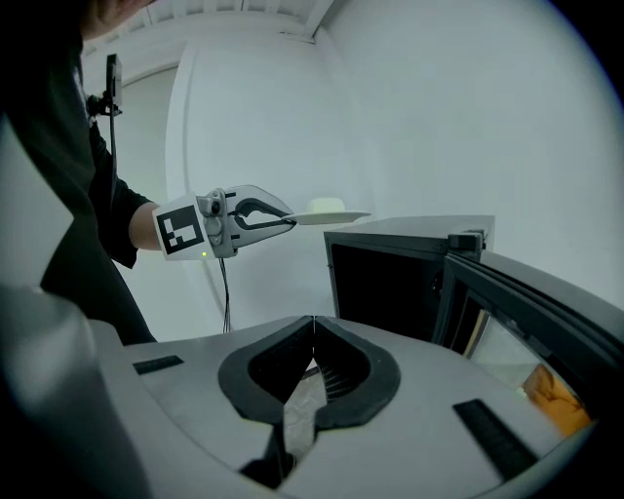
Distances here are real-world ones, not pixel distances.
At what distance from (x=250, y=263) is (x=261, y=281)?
0.348 feet

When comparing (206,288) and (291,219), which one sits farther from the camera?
(206,288)

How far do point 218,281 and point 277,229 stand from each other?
24.02 inches

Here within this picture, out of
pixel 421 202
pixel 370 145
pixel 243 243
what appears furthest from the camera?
pixel 370 145

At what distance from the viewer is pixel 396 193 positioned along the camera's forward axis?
70.4 cm

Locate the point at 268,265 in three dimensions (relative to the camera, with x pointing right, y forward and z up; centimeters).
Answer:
(-22.3, 70.5, -10.0)

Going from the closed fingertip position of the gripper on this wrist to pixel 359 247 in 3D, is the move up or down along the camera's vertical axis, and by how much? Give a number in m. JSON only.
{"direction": "up", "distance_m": 0.049}

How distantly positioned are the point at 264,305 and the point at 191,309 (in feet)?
1.281

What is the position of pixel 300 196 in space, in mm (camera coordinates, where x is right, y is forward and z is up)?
(-66, 724, 249)

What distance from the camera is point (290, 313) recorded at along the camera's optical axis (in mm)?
770

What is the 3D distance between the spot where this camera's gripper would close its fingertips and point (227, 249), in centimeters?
16.1

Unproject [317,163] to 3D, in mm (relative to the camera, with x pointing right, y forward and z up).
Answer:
(19, 733, 443)

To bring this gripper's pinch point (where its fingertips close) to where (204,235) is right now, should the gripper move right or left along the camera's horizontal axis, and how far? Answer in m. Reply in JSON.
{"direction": "left", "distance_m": 0.133}

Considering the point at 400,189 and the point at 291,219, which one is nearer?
the point at 291,219

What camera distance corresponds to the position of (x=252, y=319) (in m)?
0.705

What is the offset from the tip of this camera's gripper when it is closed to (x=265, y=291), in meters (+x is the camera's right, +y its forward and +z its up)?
(-0.239, 0.607, -0.185)

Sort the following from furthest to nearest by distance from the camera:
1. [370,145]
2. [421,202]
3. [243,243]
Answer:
1. [370,145]
2. [421,202]
3. [243,243]

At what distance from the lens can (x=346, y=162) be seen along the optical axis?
0.790m

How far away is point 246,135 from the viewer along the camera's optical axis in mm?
595

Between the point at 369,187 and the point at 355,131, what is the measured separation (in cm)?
37.9

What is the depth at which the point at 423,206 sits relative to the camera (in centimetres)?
59.6

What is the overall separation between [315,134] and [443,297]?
35.60 inches

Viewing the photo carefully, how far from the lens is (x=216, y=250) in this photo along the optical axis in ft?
0.637

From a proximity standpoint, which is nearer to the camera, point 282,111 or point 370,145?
point 282,111

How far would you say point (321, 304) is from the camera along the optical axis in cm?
82.6

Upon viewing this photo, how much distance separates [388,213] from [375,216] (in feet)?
0.252

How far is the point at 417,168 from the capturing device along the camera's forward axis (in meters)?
0.563
